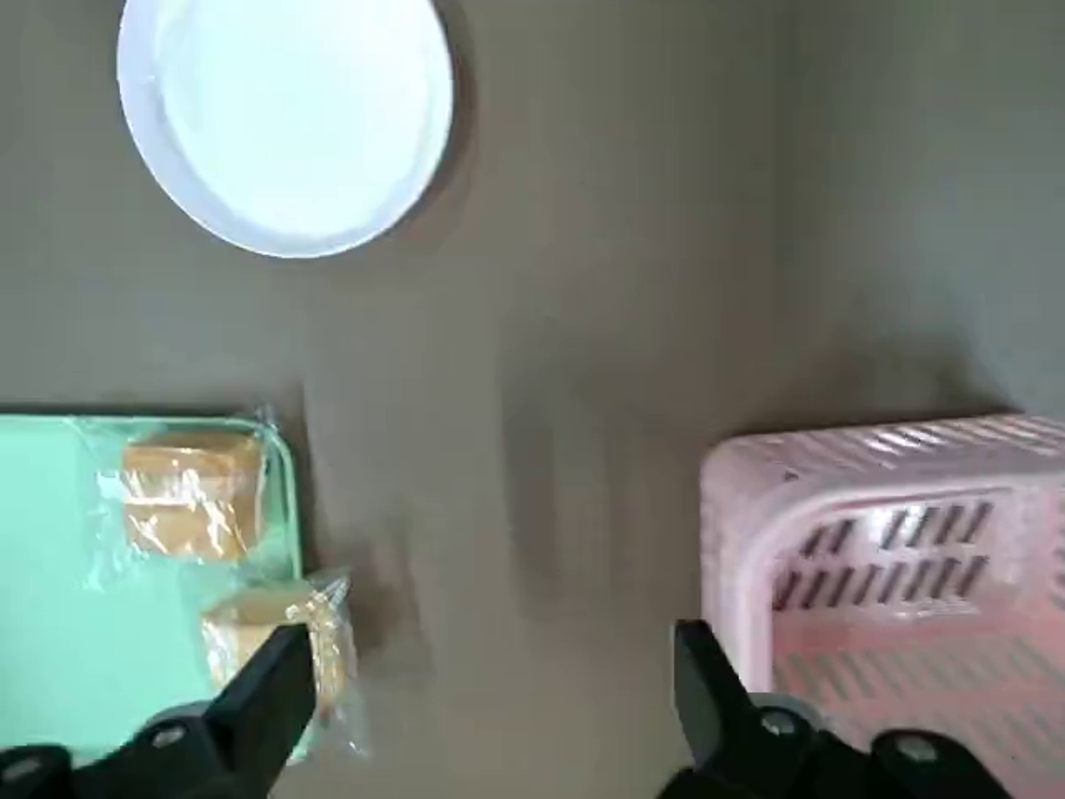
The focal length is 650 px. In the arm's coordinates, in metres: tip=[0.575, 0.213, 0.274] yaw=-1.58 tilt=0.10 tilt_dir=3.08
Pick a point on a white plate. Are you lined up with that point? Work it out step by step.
White plate: pixel (287, 117)
Where the gripper would land: (524, 396)
Error right in the image: about -0.137 m
Error up in the image: about 0.171 m
Image right, in the arm's axes = (cos(yaw), sin(yaw)) = (cos(-1.58), sin(-1.58)) = (-0.009, -1.000)
Image up, in the arm's axes = (-sin(yaw), cos(yaw)) = (1.000, -0.009)
Move = error right * image right + error up * image up = -0.137 * (-0.009, -1.000) + 0.171 * (1.000, -0.009) = (0.172, 0.135) m
Target = tip + move = (0.575, 0.213) + (0.172, 0.135) = (0.747, 0.348) m
Length of the move = sqrt(0.172^2 + 0.135^2) = 0.219 m
Lined up (within 0.02 m)? 0.219 >= 0.02, so no
